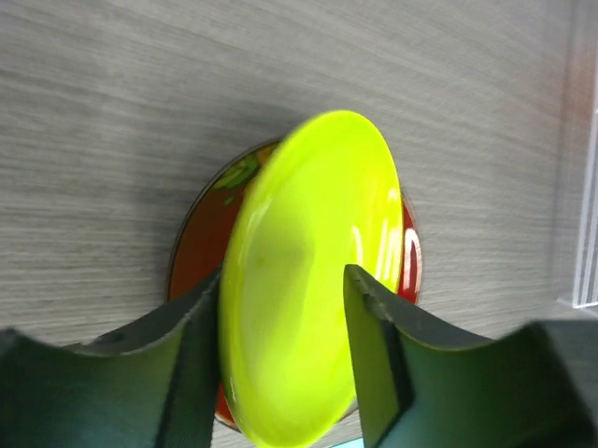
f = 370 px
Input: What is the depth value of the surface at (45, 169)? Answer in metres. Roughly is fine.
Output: 0.14 metres
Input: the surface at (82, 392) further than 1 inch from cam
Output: Yes
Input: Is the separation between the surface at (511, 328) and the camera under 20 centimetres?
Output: No
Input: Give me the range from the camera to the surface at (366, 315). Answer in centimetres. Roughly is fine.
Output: 10 centimetres
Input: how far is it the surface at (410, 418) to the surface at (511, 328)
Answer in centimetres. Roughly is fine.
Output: 32 centimetres
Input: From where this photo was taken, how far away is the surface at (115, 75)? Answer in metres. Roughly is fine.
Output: 0.15 metres
